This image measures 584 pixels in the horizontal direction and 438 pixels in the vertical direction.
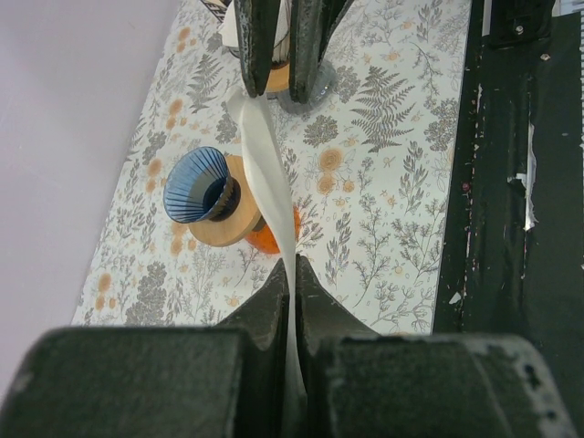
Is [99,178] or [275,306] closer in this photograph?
[275,306]

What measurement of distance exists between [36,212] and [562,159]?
33.74 inches

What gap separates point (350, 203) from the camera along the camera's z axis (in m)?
0.523

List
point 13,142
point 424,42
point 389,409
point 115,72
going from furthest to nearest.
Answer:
point 115,72 > point 13,142 > point 424,42 > point 389,409

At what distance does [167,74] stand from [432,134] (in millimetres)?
655

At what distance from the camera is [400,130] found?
0.520 meters

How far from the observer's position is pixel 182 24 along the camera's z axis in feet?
2.898

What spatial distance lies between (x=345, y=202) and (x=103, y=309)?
21.12 inches

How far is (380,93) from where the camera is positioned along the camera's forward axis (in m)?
0.553

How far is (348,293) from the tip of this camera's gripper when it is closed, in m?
0.353

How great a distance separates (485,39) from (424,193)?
0.239 metres

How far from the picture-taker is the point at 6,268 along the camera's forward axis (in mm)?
647

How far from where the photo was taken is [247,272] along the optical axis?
57.4 cm

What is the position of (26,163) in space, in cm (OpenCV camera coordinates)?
(-51.0, -10.6, 66.5)

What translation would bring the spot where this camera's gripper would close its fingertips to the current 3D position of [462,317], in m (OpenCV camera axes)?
(0.193, 0.093, 0.262)

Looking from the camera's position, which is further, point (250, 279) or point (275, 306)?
point (250, 279)

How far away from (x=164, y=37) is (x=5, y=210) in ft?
1.826

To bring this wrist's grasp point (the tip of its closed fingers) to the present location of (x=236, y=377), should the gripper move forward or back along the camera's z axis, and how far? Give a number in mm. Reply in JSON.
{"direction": "back", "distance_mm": 114}

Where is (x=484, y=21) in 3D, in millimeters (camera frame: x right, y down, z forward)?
(269, -285, 507)

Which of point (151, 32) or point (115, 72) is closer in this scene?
point (115, 72)

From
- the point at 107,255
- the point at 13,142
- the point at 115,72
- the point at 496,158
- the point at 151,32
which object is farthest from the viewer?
the point at 151,32

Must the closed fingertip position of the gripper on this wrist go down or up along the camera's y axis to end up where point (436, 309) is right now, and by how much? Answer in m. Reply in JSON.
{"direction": "down", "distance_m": 0.089}

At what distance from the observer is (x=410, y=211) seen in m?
0.478

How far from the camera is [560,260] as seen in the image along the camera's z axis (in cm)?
38.1

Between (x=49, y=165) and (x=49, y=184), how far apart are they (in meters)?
0.038

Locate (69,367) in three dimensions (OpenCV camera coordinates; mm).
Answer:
(-20, 13, 31)

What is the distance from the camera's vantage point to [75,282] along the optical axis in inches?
29.60
